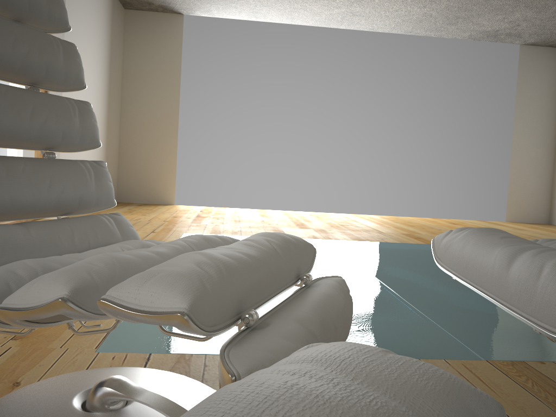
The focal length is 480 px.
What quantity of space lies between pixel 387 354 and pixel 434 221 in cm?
620

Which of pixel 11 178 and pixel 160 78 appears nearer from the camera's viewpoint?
pixel 11 178

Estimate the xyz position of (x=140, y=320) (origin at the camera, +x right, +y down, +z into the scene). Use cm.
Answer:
(-16, 15, 56)

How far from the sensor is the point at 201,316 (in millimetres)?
566

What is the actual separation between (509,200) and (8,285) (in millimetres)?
7012

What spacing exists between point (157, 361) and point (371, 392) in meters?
1.19

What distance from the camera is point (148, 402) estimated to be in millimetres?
870

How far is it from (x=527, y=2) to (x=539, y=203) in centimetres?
293

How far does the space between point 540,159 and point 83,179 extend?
699 centimetres

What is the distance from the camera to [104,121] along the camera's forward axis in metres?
5.43

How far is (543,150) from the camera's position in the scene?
672 centimetres

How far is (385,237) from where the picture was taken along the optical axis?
13.8 ft

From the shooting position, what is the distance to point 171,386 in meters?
1.00

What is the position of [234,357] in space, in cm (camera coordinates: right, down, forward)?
(-5, 19, 56)

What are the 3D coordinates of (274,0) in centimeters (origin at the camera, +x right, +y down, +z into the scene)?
(-4, -220, 547)

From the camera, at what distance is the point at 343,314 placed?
0.88 m

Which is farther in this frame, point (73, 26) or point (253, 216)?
point (253, 216)

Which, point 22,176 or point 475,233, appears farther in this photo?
point 22,176

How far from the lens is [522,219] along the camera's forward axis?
674 cm

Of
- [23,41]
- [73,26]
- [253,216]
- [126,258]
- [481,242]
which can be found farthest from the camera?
[253,216]

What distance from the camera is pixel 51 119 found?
1.06 meters

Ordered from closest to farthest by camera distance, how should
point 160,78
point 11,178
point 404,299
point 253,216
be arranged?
point 11,178 < point 404,299 < point 253,216 < point 160,78

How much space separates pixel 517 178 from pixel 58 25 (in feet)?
22.0
